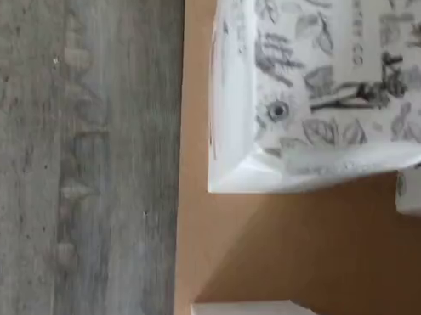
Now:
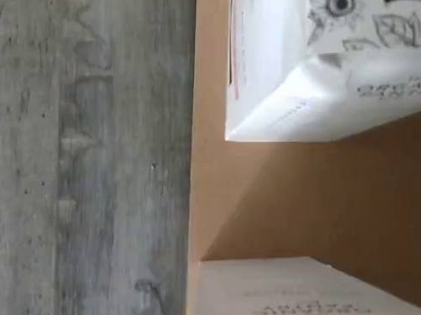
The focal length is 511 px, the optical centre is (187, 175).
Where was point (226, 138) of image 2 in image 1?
[209, 190]
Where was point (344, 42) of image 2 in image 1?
[280, 140]
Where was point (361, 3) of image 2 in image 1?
[293, 111]
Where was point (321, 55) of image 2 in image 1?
[265, 148]
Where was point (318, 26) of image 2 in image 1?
[262, 127]
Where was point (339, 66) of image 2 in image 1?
[279, 156]
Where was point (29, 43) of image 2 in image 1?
[33, 103]
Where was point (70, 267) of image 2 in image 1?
[67, 306]
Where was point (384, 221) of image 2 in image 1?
[350, 264]
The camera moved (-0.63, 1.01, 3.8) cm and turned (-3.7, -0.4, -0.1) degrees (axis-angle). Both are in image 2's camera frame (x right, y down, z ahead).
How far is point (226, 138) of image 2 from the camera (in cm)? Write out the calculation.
In image 1: (209, 190)
Lens distortion: small
With the camera's turn undone = (209, 190) rotated by (3.7, 0.4, 0.1) degrees = (213, 157)
Parallax in y = 157 - 138 = 19 px
Pixels from centre = 157 - 175 = -18 px
Depth = (focal length * move down - pixels from centre * move ahead) / parallax = (511 * 1.01 - (-18) * 3.8) / 19 = (516.11 - (-68.4)) / 19 = 584.51 / 19 = 30.8 cm
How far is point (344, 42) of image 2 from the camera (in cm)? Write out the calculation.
In image 1: (280, 140)
Lens distortion: small
With the camera's turn undone = (280, 140) rotated by (3.7, 0.4, 0.1) degrees = (284, 107)
Parallax in y = 107 - 42 = 65 px
Pixels from centre = 107 - 175 = -68 px
Depth = (focal length * move down - pixels from centre * move ahead) / parallax = (511 * 1.01 - (-68) * 3.8) / 65 = (516.11 - (-258.4)) / 65 = 774.51 / 65 = 11.9 cm
